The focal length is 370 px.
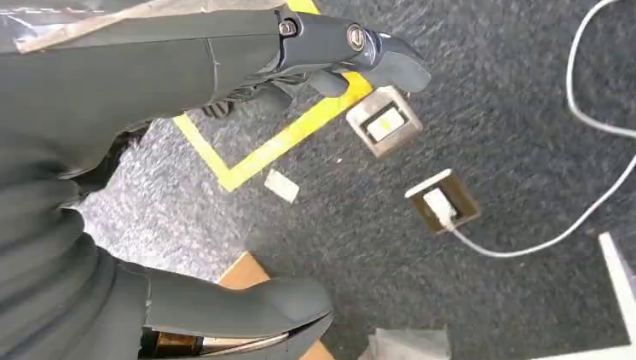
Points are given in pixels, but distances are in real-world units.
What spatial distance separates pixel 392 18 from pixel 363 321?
75.2 centimetres

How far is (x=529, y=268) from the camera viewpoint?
0.727 meters

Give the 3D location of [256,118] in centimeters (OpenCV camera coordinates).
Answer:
(-14.1, -14.2, 84.1)

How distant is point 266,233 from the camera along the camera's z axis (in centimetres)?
99.1

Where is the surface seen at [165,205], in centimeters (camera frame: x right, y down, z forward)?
(-45.8, 7.6, 111.3)

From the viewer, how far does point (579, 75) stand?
556 mm

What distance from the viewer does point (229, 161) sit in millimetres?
932

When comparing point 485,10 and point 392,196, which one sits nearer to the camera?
point 485,10

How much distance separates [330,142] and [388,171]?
0.137 meters

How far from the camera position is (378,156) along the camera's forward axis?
29.78 inches

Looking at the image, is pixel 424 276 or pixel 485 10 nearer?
pixel 485 10

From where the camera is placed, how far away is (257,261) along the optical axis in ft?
3.460

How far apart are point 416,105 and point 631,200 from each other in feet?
1.310

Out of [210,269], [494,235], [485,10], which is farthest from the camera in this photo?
[210,269]

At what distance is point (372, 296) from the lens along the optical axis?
0.932 m

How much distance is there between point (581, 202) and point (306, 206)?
22.10 inches

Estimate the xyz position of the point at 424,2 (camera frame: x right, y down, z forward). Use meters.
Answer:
(0.178, -0.296, 0.600)

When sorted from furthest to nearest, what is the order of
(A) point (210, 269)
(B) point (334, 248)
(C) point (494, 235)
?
(A) point (210, 269) > (B) point (334, 248) > (C) point (494, 235)

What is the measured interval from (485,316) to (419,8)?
2.203ft

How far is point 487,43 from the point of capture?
58.7cm

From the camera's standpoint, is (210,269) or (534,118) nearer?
(534,118)

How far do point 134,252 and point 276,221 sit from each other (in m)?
0.654

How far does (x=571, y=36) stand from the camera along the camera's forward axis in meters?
0.539
